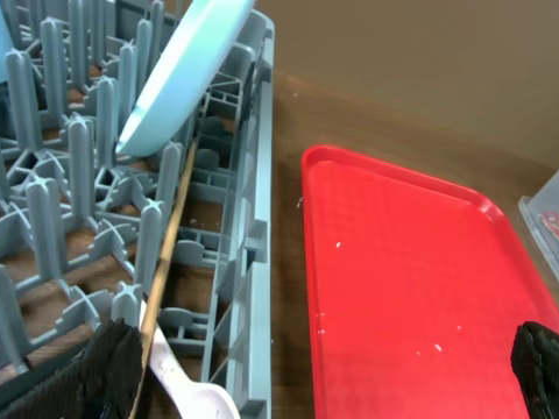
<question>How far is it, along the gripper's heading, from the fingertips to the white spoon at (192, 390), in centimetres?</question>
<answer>4.4cm</answer>
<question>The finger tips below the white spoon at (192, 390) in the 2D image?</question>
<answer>no</answer>
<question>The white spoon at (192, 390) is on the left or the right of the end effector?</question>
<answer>left</answer>
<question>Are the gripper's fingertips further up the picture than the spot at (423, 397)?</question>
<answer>yes</answer>
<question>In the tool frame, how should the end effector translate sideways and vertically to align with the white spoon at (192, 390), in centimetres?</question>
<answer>5.9cm left and 7.3cm down</answer>
